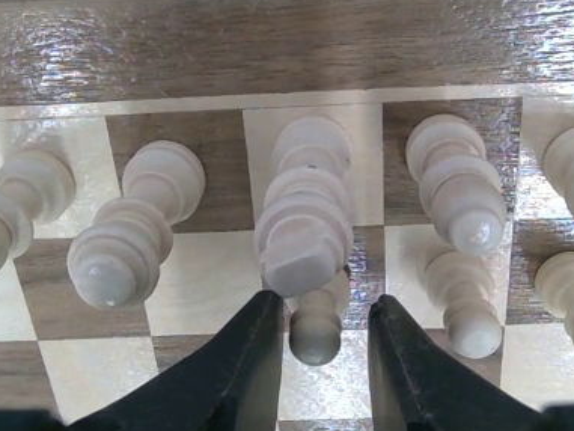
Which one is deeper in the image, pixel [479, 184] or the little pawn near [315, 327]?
The more distant is the little pawn near [315, 327].
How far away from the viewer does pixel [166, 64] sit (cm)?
Maybe 14.2 centimetres.
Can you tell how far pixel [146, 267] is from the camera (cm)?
About 11.2 centimetres from the camera.
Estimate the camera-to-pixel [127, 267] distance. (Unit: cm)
Close to 11.0 centimetres.
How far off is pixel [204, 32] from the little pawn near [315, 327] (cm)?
I'd say 6.6 centimetres.
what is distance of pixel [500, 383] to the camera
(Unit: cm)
17.2 centimetres from the camera.
